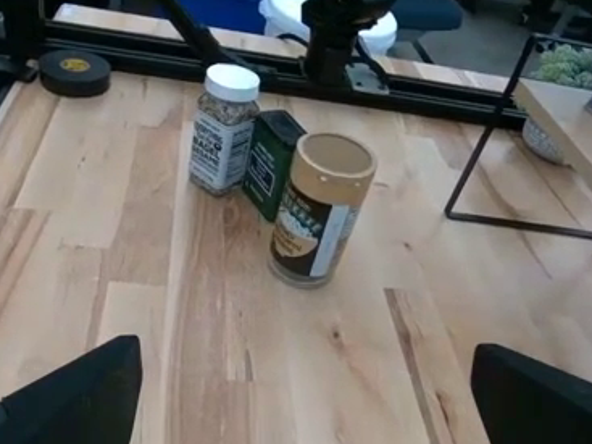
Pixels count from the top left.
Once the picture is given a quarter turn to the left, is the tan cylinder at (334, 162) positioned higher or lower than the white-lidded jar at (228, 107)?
higher
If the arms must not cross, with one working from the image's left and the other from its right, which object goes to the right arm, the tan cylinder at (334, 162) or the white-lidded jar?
the tan cylinder
